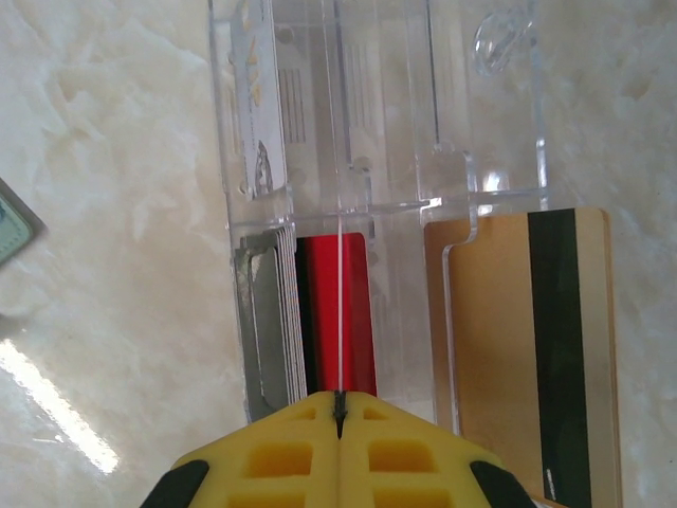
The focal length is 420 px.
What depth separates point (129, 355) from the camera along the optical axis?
0.644 ft

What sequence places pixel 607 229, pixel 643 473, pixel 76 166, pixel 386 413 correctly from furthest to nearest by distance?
pixel 643 473 → pixel 76 166 → pixel 607 229 → pixel 386 413

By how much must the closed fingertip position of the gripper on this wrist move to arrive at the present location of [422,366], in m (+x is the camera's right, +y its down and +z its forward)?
(0.043, 0.021, 0.125)

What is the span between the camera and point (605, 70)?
0.744 ft

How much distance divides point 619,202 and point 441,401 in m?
0.171

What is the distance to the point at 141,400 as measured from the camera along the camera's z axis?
19.8cm

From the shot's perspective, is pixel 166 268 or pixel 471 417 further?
pixel 166 268

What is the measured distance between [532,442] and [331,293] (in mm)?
76

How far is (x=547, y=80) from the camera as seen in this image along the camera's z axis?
0.222m

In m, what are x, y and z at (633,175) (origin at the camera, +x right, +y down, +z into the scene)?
(0.166, -0.047, 0.232)

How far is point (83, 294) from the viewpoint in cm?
19.2

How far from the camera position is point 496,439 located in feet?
0.423

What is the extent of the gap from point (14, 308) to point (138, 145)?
9.3cm

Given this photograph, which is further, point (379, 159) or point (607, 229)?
point (379, 159)

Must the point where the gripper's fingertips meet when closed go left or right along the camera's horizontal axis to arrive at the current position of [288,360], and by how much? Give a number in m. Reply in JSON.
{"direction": "left", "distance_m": 0.019}

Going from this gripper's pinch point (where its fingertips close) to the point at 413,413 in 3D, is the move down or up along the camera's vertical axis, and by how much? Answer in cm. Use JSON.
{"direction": "down", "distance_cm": 4.6}

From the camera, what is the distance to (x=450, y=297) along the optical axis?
13.5 centimetres

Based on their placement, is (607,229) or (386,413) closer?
(386,413)

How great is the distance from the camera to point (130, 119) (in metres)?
0.192

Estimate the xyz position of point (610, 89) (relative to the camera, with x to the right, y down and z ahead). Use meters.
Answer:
(0.151, -0.094, 0.228)

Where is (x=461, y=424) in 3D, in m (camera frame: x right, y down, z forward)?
(0.041, 0.056, 0.139)

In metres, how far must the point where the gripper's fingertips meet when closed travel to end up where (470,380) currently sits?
0.058

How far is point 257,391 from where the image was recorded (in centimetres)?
20.2

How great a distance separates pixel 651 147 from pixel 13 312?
0.340 meters

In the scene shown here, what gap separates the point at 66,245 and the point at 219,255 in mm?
69

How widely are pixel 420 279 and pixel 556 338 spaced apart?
105 mm

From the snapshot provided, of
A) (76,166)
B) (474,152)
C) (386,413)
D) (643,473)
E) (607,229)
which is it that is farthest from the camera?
(643,473)
